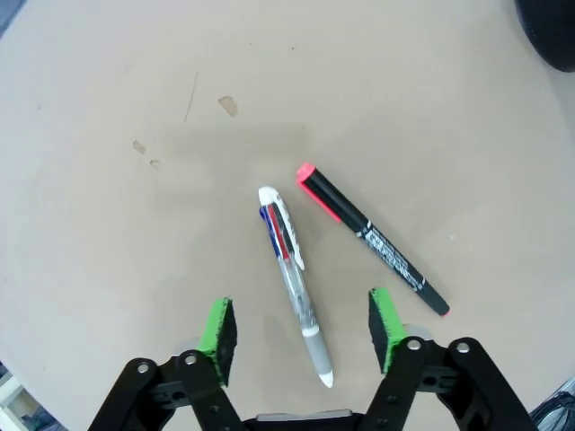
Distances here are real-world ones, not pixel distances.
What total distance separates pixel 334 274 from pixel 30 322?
26.8cm

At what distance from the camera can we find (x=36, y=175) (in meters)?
0.183

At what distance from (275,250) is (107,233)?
0.366ft

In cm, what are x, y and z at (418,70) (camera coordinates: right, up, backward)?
(7.4, 8.5, -16.1)

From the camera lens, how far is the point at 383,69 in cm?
16.2

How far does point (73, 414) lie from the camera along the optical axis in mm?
247

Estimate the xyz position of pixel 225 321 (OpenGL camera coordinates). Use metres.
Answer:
(-0.025, -0.042, -0.127)

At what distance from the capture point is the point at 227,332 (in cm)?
12.5

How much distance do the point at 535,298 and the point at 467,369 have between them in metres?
0.180

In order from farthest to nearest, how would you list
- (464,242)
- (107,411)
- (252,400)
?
(252,400) > (464,242) > (107,411)

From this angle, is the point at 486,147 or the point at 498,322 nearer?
the point at 486,147

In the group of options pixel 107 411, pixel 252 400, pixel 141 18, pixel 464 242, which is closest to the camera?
pixel 107 411

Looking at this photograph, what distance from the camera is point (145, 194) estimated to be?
0.604ft

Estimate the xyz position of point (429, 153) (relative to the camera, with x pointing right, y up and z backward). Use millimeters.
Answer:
(82, 39, -173)

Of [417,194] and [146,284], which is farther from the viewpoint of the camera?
[146,284]

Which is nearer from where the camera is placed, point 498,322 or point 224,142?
point 224,142

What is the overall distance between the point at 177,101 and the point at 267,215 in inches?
3.29

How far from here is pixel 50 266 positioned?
200 millimetres

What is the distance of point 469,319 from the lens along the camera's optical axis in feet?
0.658

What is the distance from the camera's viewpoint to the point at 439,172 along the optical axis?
0.575 feet

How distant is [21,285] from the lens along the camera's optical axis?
20.7 cm

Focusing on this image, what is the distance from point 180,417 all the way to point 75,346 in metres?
0.109

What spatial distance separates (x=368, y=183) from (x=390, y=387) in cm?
12.1
